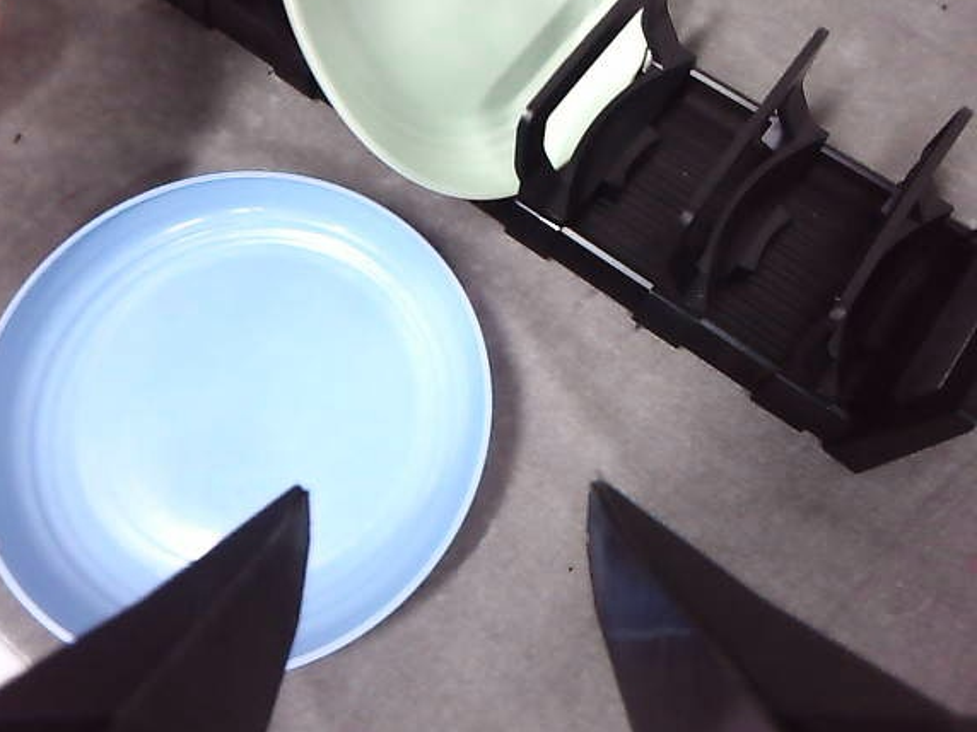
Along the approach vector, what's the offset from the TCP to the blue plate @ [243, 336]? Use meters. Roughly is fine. 0.20 meters.
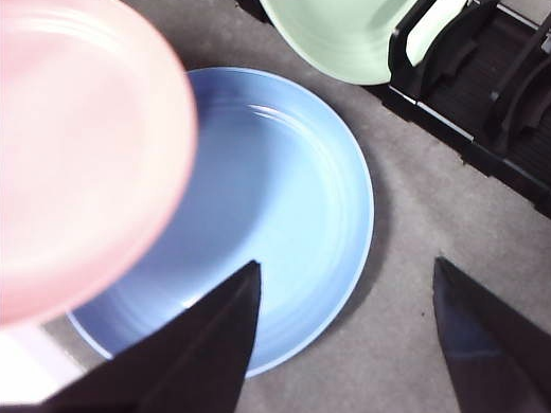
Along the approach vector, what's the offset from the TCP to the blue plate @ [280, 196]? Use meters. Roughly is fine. 0.18 meters.
